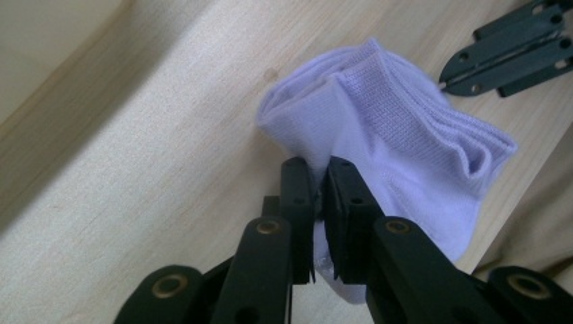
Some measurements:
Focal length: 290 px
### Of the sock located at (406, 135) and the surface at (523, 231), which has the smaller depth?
The sock located at (406, 135)

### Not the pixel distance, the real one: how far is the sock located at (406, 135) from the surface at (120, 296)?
Approx. 12.6 centimetres

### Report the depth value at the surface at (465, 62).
Approx. 11.5 centimetres

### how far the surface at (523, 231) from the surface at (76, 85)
Approx. 34.8 centimetres

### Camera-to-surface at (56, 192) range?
Approx. 11.0 centimetres

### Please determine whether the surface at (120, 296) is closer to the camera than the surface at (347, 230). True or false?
False

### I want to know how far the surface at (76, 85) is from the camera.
Approx. 11.0 centimetres

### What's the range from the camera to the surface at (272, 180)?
Approx. 13.1 centimetres

